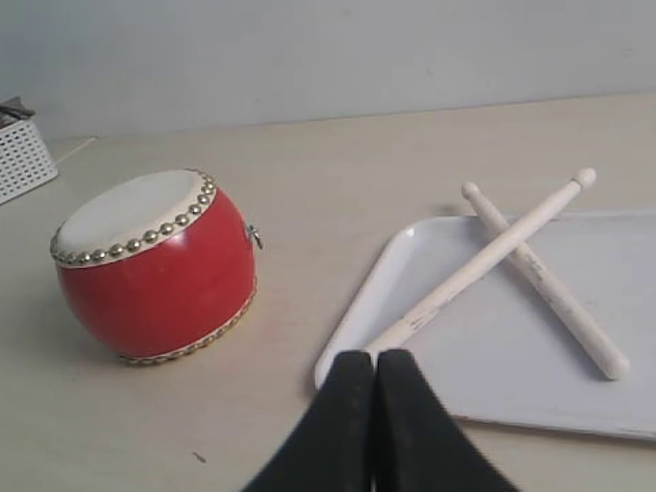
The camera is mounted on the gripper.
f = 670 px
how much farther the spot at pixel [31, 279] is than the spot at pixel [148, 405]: 23 centimeters.
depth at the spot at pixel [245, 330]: 51 centimeters.
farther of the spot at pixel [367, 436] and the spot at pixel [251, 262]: The spot at pixel [251, 262].
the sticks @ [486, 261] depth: 45 centimeters.
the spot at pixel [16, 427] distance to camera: 50 centimeters.
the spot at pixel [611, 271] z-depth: 43 centimeters.
